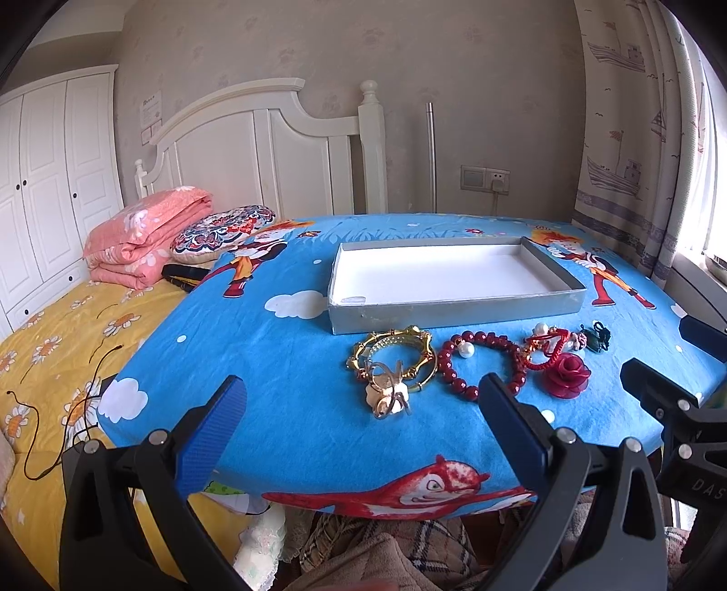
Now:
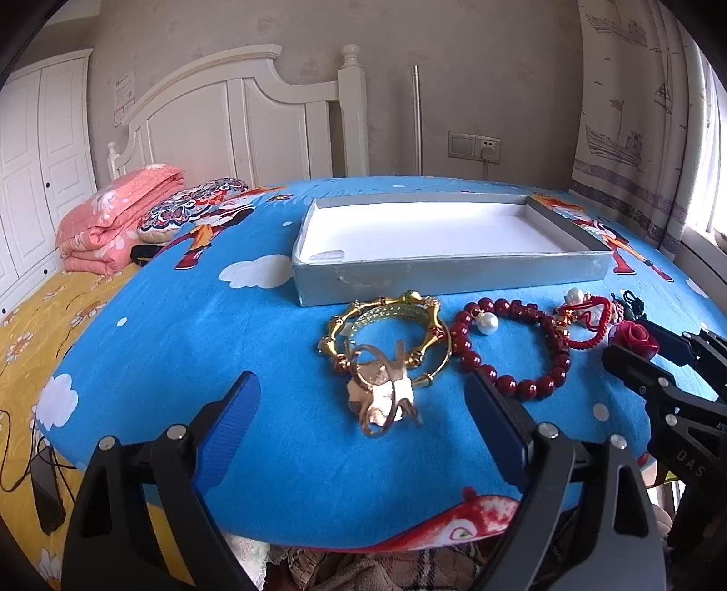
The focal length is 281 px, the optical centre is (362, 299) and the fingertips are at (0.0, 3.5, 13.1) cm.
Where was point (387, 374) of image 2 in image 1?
[391, 382]
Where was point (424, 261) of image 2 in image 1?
[423, 304]
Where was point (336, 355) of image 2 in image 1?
[359, 369]
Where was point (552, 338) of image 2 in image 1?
[514, 362]
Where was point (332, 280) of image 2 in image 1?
[356, 316]
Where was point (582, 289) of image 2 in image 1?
[550, 322]
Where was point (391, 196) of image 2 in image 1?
[405, 240]
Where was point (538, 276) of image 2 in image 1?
[516, 312]
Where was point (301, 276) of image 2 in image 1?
[334, 313]
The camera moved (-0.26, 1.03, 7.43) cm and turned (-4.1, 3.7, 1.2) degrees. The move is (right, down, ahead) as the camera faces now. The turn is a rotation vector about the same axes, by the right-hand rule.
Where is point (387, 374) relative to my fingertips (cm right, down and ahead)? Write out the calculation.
Match in image 1: (391, 382)
Lens distortion: too large to triangulate
Depth by eye ≈ 11.8 cm
Right of the camera = (x − centre x) × depth ÷ focal length = (387 − 362) × 11.8 ÷ 281 = 1.0 cm
Down from the camera = (y − centre y) × depth ÷ focal length = (374 − 299) × 11.8 ÷ 281 = 3.1 cm
From the fingertips = (right, down, depth) − fingertips = (1.0, 3.1, 11.8) − (0.0, 3.5, 13.1) = (1.0, -0.4, -1.3) cm
Would the fingertips close on that exact spot? yes
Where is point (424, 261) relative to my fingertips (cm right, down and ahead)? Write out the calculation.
Match in image 1: (423, 304)
Lens distortion: small
Corrected for the turn = (423, 304) rotated by (4.1, -3.7, -1.2) degrees = (404, 283)
Parallax in y = 283 − 261 = 22 px
Pixels from centre = 283 − 299 = -16 px
Depth = (focal length × move down − pixels from centre × move ahead) ÷ parallax = (281 × 1.03 − (-16) × 7.43) ÷ 22 = (289.43 − (-118.88)) ÷ 22 = 408.31 ÷ 22 = 18.6 cm
Right of the camera ≈ 4.2 cm
Down from the camera ≈ -2.6 cm
From the fingertips = (right, down, depth) − fingertips = (4.2, -2.6, 18.6) − (0.0, 3.5, 13.1) = (4.2, -6.1, 5.5) cm
Would the fingertips close on that exact spot? no
